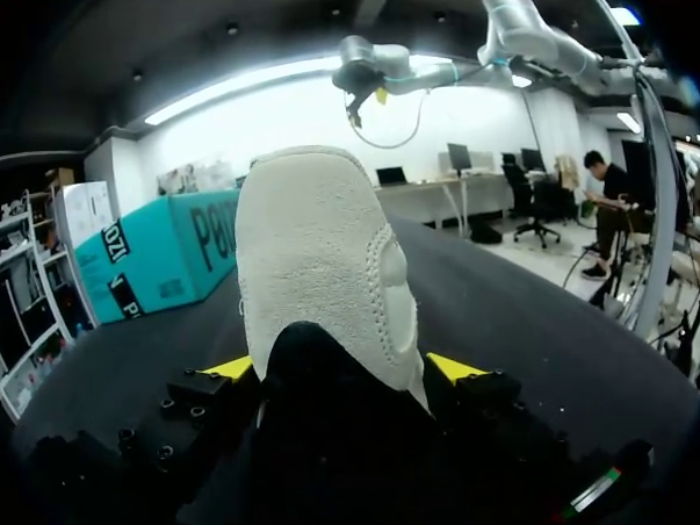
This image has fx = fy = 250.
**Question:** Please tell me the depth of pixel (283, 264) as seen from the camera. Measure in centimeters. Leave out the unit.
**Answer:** 7.8

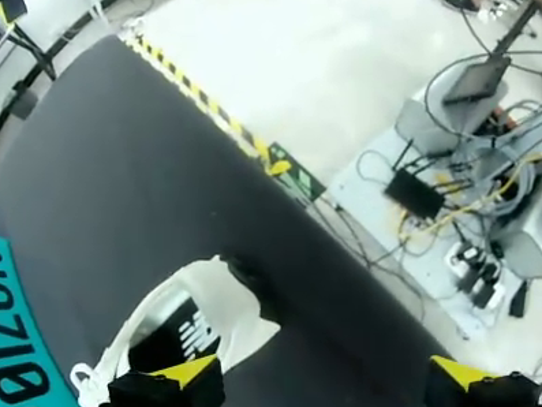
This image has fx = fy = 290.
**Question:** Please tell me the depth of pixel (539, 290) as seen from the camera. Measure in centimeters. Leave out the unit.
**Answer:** 80.3

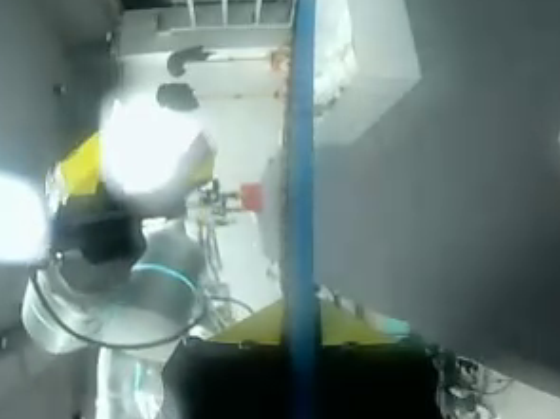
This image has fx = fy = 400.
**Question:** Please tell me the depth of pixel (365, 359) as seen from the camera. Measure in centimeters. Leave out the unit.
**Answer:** 8.1

